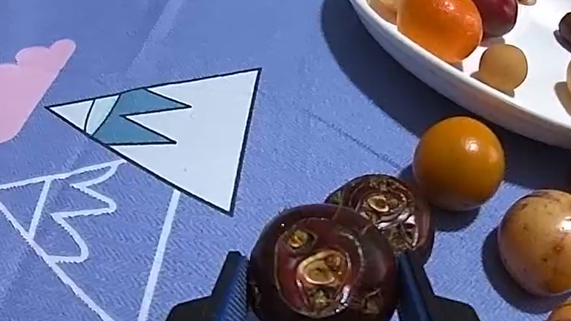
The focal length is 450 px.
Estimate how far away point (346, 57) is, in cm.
25.3
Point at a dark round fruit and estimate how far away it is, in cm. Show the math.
Position in the image: (321, 265)
Edge pixels: (249, 276), (397, 276)
Size in the image = 397 - 249 = 148 px
Actual size ≈ 3.8 cm
Distance = focal length × actual size / size in the image = 450 × 3.8 / 148 = 11.6 cm
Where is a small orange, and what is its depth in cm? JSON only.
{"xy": [439, 19], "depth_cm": 21.6}
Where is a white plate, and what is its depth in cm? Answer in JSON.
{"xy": [538, 112], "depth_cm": 17.9}
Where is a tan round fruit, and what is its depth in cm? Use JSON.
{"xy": [550, 235], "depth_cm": 14.7}
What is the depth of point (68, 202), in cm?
16.5
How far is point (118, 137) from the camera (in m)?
0.193
